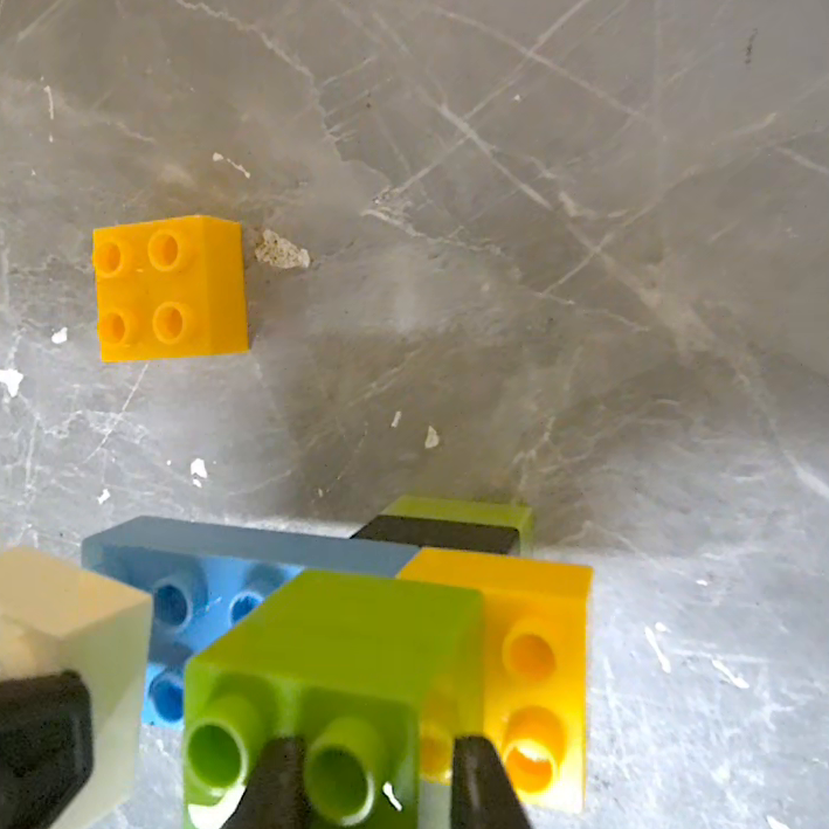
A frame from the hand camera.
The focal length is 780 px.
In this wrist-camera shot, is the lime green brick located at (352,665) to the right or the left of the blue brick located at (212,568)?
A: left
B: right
B: right

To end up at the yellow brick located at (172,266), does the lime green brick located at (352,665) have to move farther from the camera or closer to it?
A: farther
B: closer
A: farther

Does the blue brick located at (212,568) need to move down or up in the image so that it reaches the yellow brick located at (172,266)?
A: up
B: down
A: up

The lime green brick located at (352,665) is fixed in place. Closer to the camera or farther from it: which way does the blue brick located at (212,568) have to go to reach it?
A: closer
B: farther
A: closer

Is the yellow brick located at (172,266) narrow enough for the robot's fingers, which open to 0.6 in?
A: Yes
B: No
B: No

